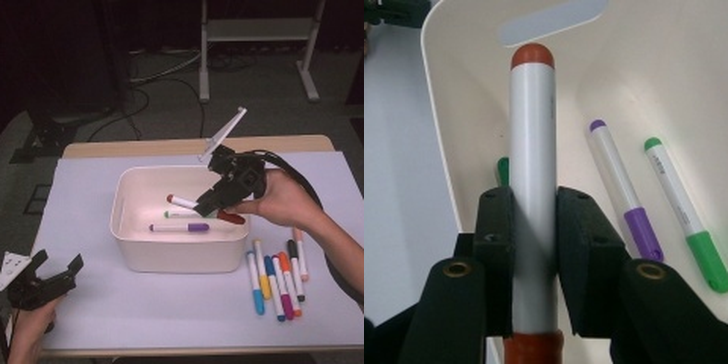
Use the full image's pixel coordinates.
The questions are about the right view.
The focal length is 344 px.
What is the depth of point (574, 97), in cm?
32.5
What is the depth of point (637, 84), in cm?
31.4
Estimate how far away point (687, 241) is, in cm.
27.1
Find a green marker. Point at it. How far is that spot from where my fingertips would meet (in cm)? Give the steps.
Where the fingertips would meet: pixel (526, 209), depth ≈ 11.2 cm
Green marker: pixel (687, 215), depth ≈ 27.1 cm
Forward = object depth - fingertip depth = 27.1 - 11.2 = 15.9 cm
Right of the fingertips ≈ 14.1 cm
Down from the fingertips ≈ 1.4 cm
Total distance = √(forward² + right² + down²) = √(15.9² + 14.1² + 1.4²) = 21.3 cm
